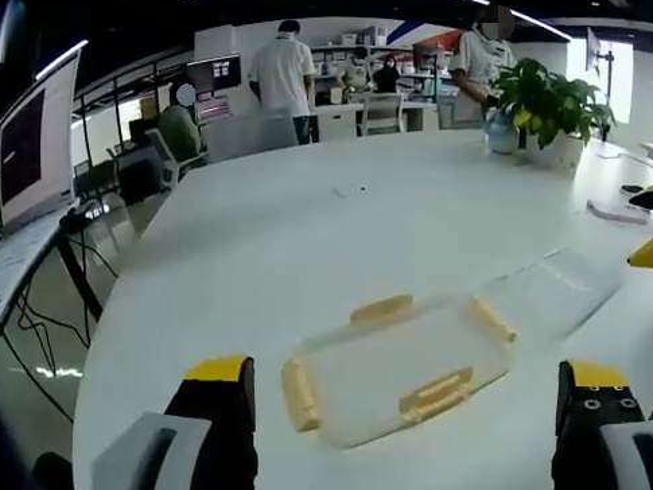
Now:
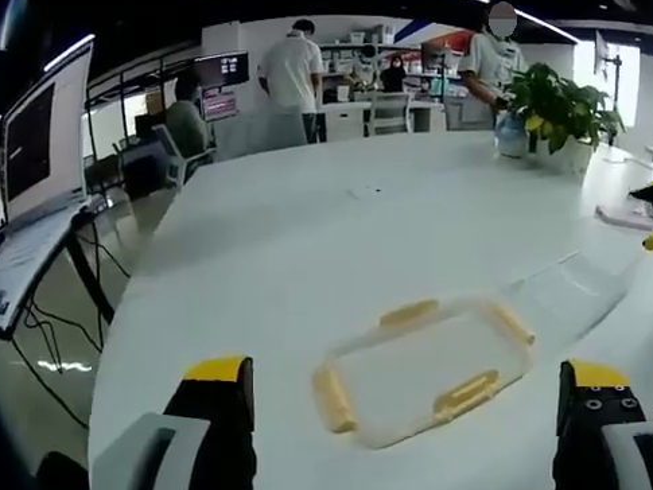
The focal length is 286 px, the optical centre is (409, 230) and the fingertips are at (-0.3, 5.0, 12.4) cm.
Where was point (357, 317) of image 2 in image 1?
[331, 312]
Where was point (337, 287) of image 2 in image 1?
[315, 283]
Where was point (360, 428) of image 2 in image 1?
[325, 427]
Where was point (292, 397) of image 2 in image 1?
[261, 394]
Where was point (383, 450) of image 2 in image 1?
[351, 450]
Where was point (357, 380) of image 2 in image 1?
[325, 376]
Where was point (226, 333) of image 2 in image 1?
[214, 329]
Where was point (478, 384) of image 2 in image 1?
[449, 383]
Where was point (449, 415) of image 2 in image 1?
[417, 416]
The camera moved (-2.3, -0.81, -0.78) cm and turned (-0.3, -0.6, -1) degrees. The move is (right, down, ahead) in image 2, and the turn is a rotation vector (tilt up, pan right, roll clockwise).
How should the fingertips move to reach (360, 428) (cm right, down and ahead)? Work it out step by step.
Match in image 1: (325, 427)
Lens distortion: too large to triangulate
Depth by eye ≈ 18.0 cm
Right of the camera ≈ -3.8 cm
Down from the camera ≈ 15.3 cm
From the fingertips = (right, down, depth) − fingertips = (-3.8, 15.3, 18.0) − (-0.3, 5.0, 12.4) = (-3.5, 10.3, 5.6) cm
Between the fingers? no
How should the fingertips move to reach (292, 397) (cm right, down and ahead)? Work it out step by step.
Match in image 1: (261, 394)
Lens distortion: too large to triangulate
Depth by eye ≈ 19.7 cm
Right of the camera ≈ -9.9 cm
Down from the camera ≈ 14.1 cm
From the fingertips = (right, down, depth) − fingertips = (-9.9, 14.1, 19.7) − (-0.3, 5.0, 12.4) = (-9.6, 9.1, 7.3) cm
Between the fingers? no
